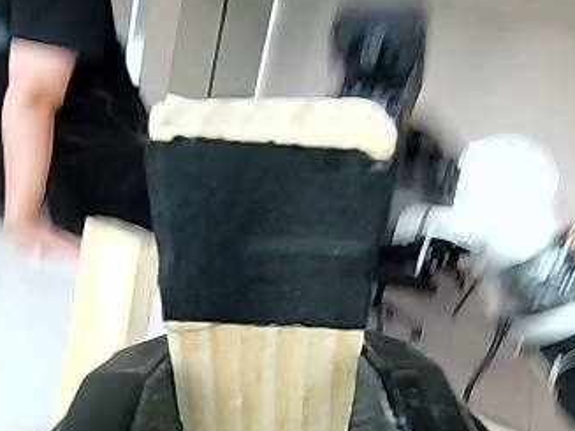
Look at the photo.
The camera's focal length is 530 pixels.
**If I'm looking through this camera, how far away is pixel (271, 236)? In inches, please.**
2.9 inches

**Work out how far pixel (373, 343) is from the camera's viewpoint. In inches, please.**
3.4 inches

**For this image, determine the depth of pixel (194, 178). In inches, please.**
2.8 inches

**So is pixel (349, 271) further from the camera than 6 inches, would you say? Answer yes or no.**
no

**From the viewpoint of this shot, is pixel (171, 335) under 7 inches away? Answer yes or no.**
yes

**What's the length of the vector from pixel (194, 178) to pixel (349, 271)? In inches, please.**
1.0 inches

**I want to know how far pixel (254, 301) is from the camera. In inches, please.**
3.0 inches

